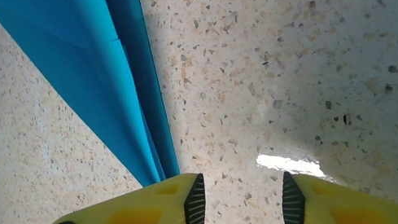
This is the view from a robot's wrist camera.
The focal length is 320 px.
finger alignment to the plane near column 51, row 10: 0.092 meters left / 0.031 meters up
